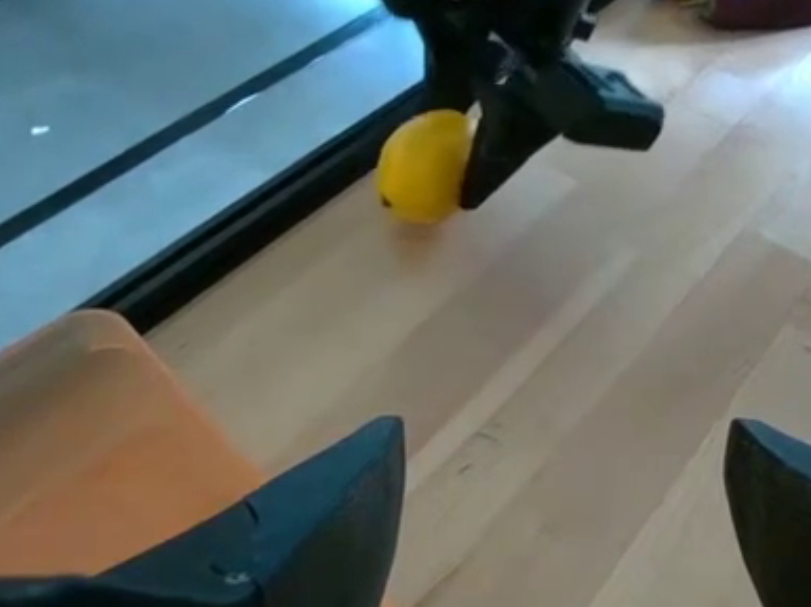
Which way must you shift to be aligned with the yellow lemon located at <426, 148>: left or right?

left

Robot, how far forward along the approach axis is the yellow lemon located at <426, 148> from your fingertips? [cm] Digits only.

25.3

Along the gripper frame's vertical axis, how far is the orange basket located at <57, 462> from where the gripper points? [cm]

down: 9.1

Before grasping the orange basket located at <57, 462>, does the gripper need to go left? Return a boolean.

true

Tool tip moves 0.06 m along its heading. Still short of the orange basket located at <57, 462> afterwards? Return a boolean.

true

